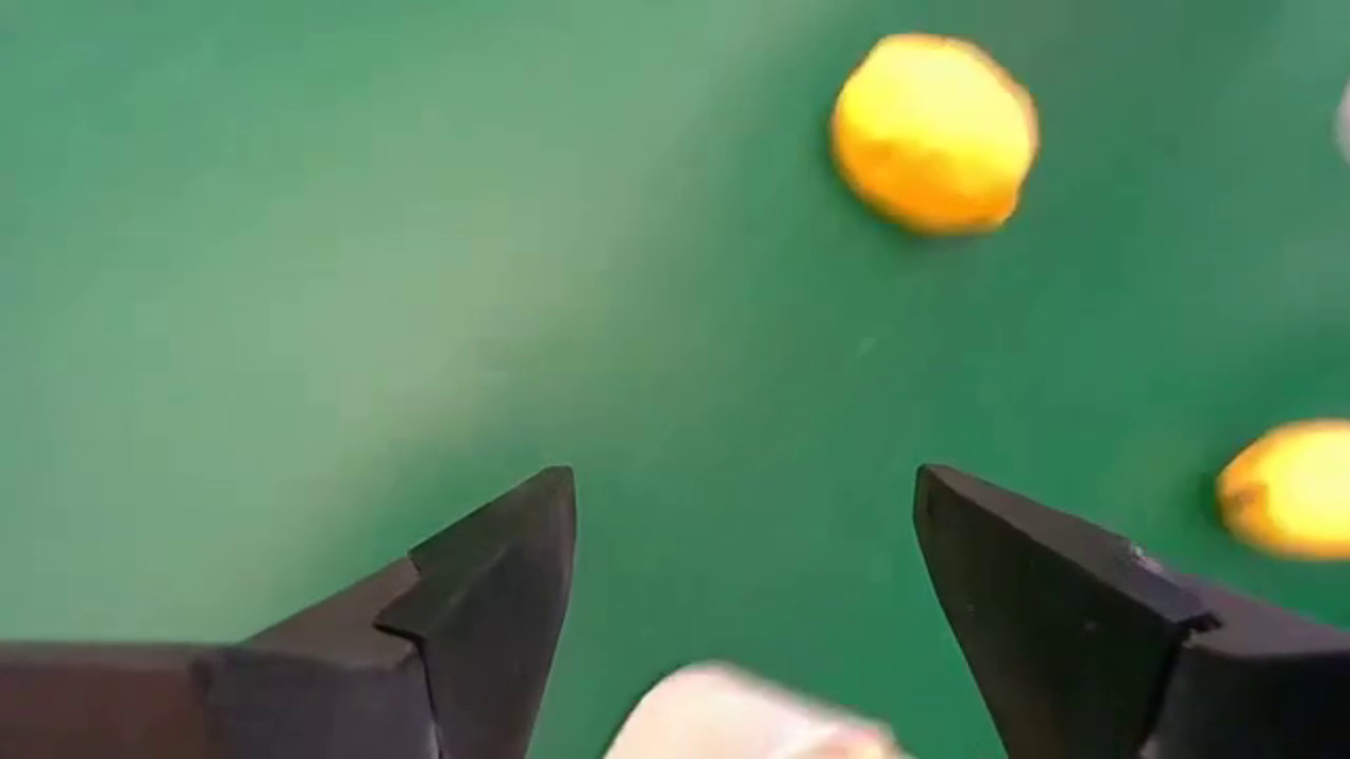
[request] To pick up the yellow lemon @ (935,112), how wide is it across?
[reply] ~6.4 cm.
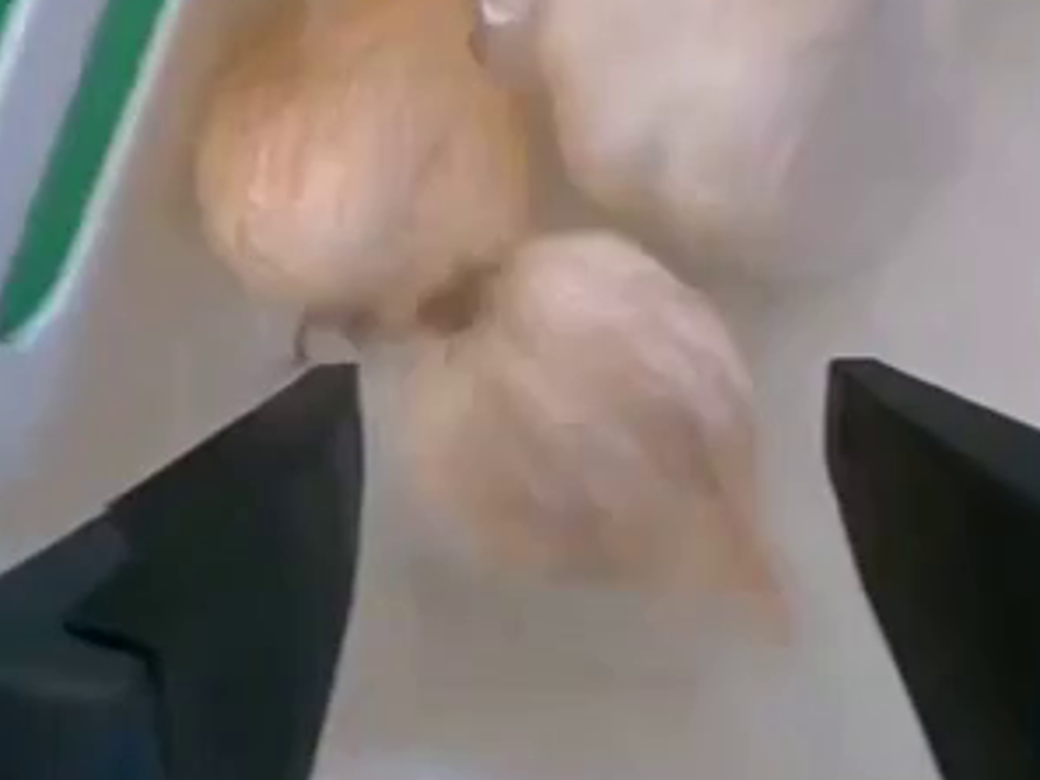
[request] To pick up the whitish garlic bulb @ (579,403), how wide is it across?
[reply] ~4.4 cm.
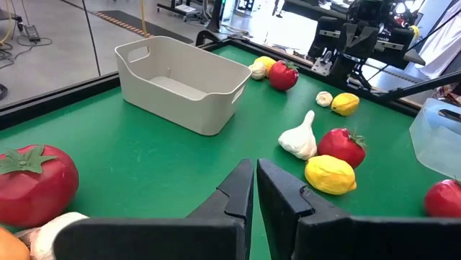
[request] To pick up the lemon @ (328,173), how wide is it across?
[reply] ~4.8 cm.
